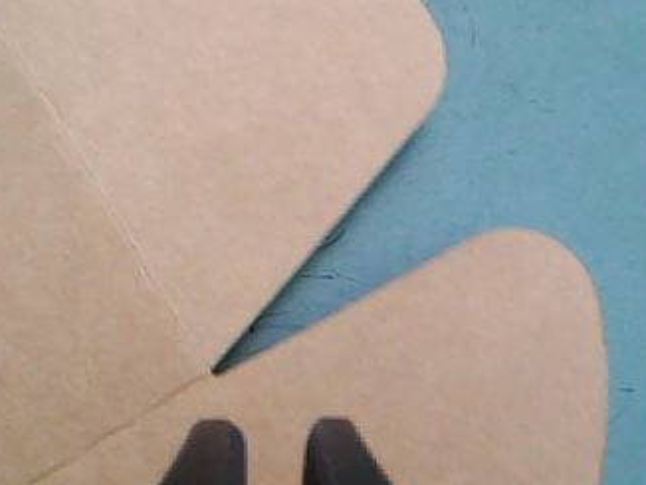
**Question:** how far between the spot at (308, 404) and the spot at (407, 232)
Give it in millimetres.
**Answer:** 61mm.

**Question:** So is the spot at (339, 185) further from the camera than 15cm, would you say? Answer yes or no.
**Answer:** Yes.

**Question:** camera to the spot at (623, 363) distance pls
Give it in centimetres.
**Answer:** 27.2cm.

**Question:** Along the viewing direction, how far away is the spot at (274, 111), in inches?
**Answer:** 10.8in.

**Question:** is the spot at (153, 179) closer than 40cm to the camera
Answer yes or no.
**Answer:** Yes.

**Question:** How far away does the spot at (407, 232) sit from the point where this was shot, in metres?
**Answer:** 0.275m.

